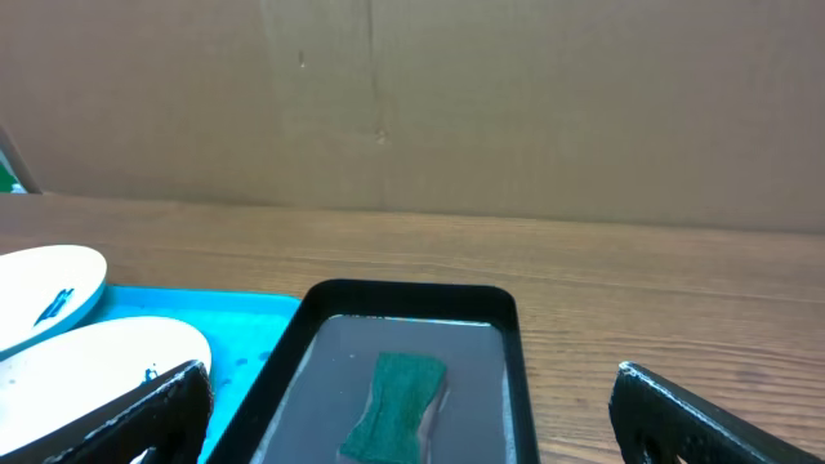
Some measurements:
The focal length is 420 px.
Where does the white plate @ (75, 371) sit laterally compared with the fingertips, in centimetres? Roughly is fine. Left by 28 centimeters
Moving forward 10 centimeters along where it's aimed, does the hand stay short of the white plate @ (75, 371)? Yes
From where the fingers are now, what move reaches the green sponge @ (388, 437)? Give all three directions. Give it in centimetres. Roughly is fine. Left by 1 centimeter / down by 16 centimeters / forward by 11 centimeters
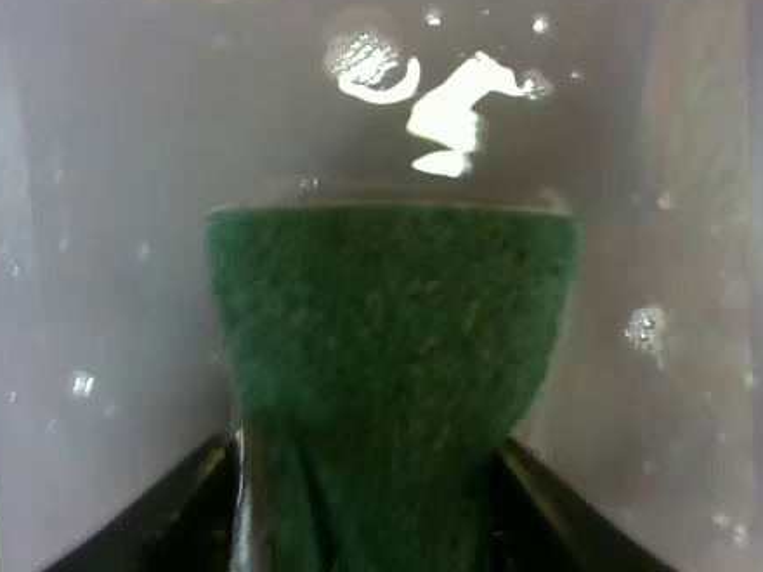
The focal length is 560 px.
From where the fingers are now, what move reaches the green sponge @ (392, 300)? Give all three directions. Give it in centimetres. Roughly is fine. Right by 0 centimeters / up by 3 centimeters / back by 0 centimeters
